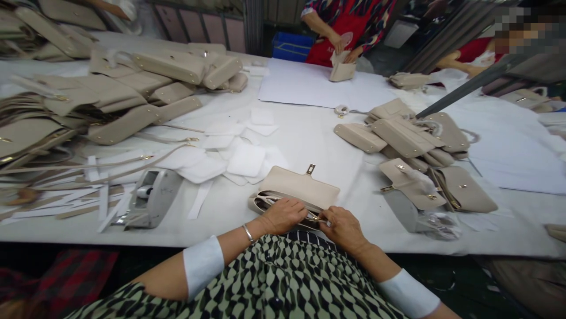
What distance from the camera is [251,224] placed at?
0.974ft

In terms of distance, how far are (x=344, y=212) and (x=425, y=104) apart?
1369mm

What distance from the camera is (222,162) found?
51.6cm

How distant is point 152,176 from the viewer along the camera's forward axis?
425 millimetres

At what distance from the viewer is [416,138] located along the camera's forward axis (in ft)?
1.85

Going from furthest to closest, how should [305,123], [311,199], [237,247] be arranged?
[305,123] → [311,199] → [237,247]

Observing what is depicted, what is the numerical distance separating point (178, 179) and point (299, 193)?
42.8 centimetres

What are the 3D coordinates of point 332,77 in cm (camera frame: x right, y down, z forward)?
(35.7, -79.0, 101.8)

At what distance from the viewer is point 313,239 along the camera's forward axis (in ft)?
1.05

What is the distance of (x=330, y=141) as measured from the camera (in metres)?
0.70

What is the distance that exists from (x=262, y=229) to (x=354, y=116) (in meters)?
0.94

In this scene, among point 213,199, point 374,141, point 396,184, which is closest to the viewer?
point 213,199

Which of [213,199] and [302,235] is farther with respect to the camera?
[213,199]

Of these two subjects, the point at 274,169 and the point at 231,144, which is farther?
the point at 231,144

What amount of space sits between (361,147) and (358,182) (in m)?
0.23

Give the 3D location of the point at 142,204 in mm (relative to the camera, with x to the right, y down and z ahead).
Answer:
(-411, 178, 399)

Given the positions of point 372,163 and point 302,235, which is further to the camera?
point 372,163

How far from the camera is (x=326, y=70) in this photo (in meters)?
1.16

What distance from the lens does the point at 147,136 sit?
58.2cm

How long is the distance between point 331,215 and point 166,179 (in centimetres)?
50.5

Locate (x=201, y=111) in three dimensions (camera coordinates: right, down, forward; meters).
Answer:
(-0.438, -0.328, 0.728)

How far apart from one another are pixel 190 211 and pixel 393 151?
3.155 ft

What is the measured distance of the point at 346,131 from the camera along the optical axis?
70.2 cm
